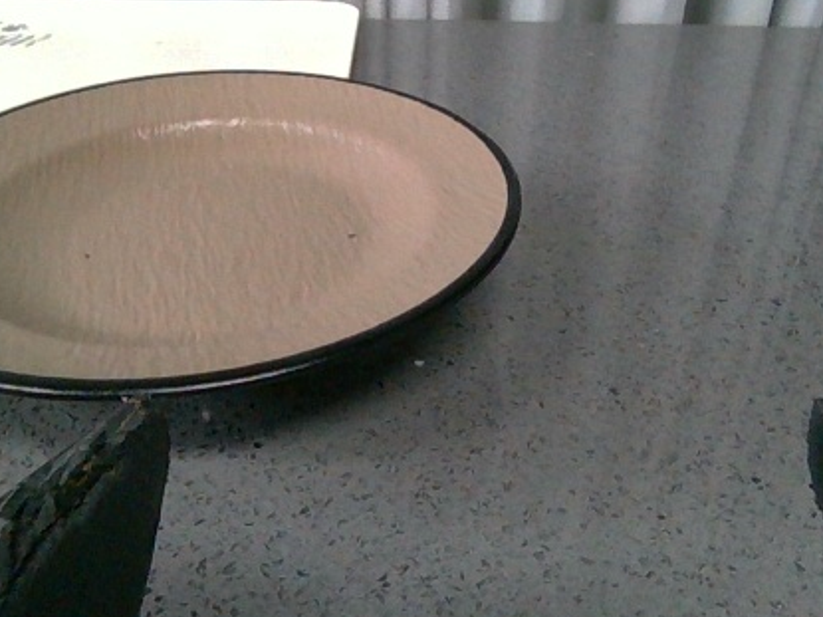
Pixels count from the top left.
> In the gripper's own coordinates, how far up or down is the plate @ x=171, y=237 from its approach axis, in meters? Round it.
Down: 0.08 meters.
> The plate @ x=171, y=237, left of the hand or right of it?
Left.
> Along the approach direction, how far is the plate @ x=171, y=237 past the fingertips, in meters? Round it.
0.19 meters.
